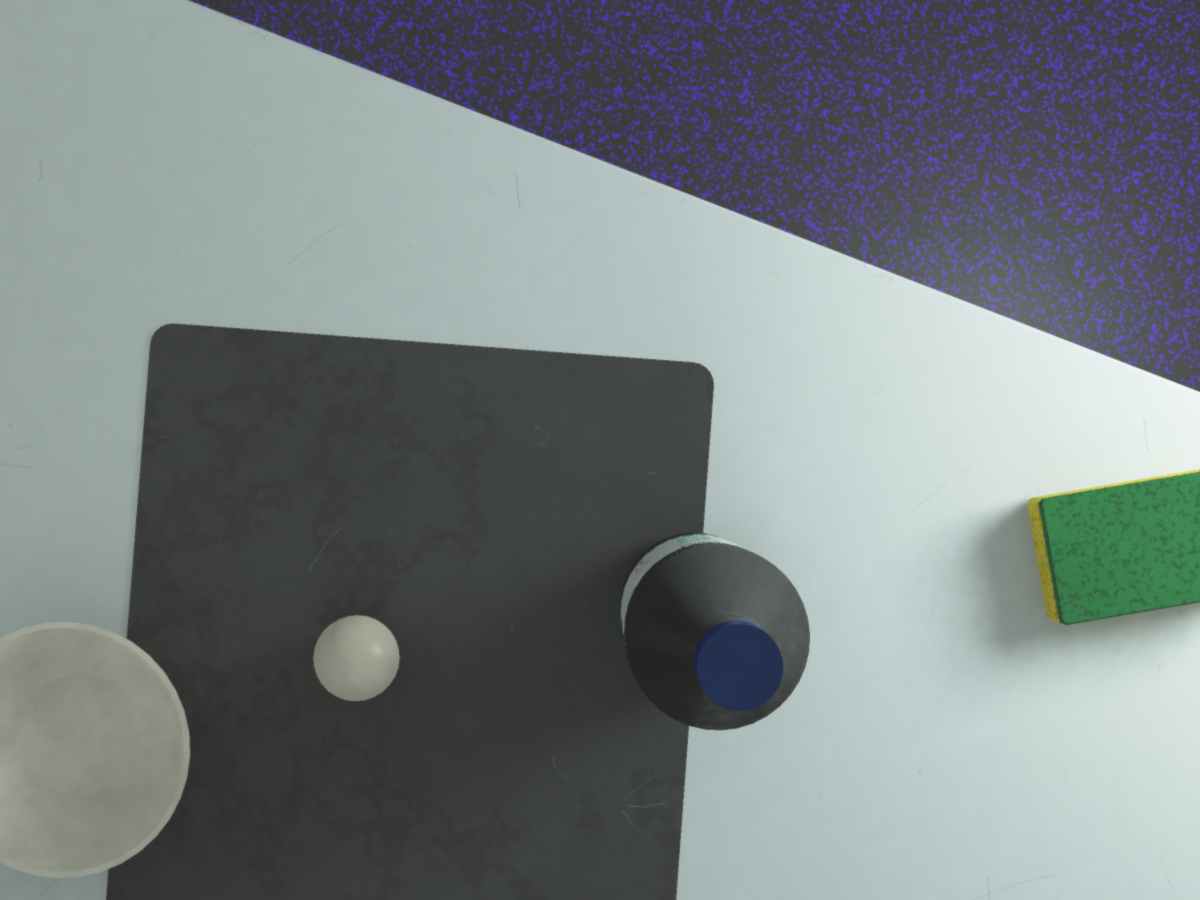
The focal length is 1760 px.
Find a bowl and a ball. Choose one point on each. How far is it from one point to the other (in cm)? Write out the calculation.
Bowl: at (84, 749), depth ≈ 90.5 cm
Ball: at (356, 658), depth ≈ 86.7 cm
Gap in the image plane ≈ 15.4 cm
Depth gap = 90.5 - 86.7 = 3.8 cm
Straight-line distance = √(gap in the image plane² + depth gap²) = √(15.4² + 3.8²) = 15.9 cm
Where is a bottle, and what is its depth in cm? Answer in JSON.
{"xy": [713, 631], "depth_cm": 61.4}
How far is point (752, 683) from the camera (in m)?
0.61
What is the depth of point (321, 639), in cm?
87.9
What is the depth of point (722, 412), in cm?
91.3
